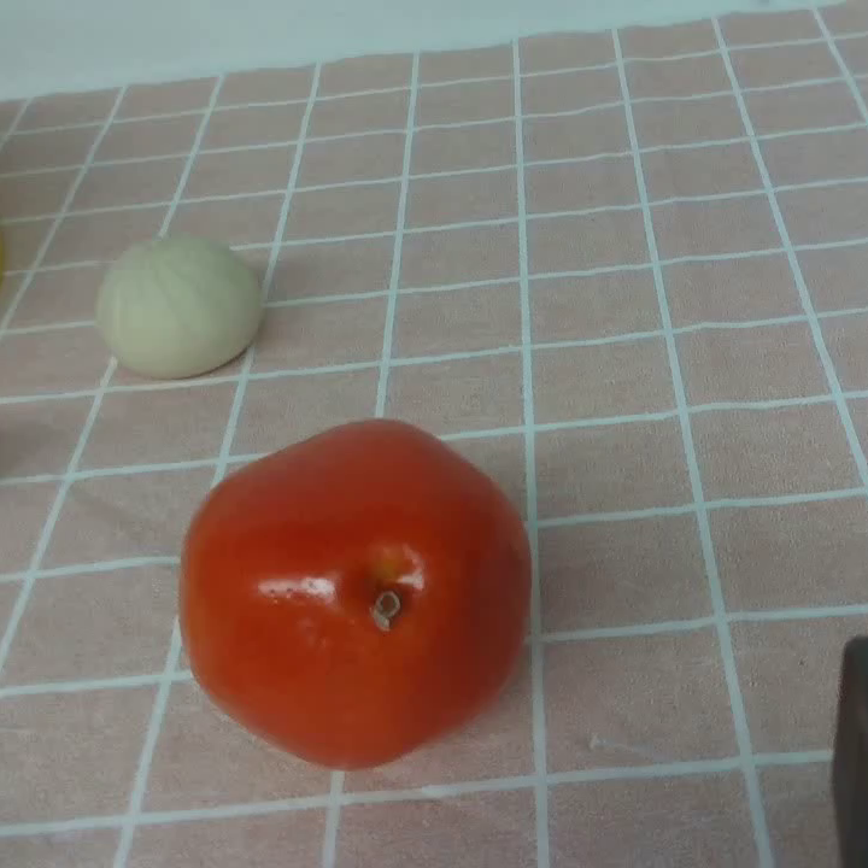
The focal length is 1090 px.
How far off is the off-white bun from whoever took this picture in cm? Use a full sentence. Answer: Looking through the camera, the off-white bun is about 36.1 cm away.
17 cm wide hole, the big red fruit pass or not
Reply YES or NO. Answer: YES
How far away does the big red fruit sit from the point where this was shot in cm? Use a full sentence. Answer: The depth at the big red fruit is 22.0 cm.
